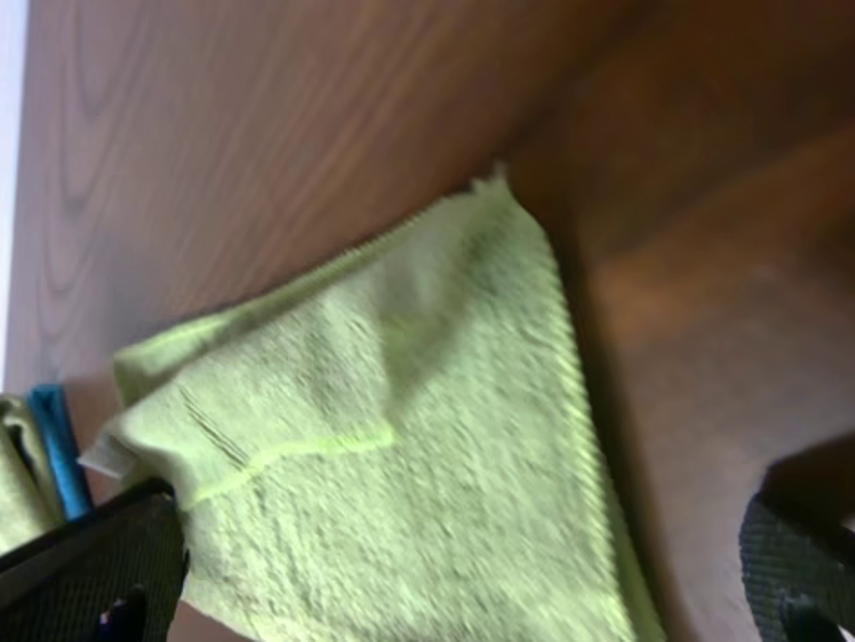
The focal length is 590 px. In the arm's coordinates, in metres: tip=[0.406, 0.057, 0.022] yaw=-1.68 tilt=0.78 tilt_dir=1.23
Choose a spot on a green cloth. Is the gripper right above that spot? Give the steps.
Green cloth: at (336, 481)
Where the gripper would land: (564, 472)
Error right in the image ≈ -0.077 m
Error up in the image ≈ -0.033 m
Image right, in the arm's axes = (cos(yaw), sin(yaw)) = (cos(-1.68), sin(-1.68)) = (-0.109, -0.994)
Image up, in the arm's axes = (-sin(yaw), cos(yaw)) = (0.994, -0.109)
Move = error right × image right + error up × image up = -0.077 × (-0.109, -0.994) + (-0.033) × (0.994, -0.109) = (-0.024, 0.080) m
Goal = tip + move = (0.406, 0.057) + (-0.024, 0.080) = (0.382, 0.137) m
Length of the move = √((-0.024)² + 0.080²) = 0.084 m
Lined up (within 0.02 m)? 0.084 ≥ 0.02, so no
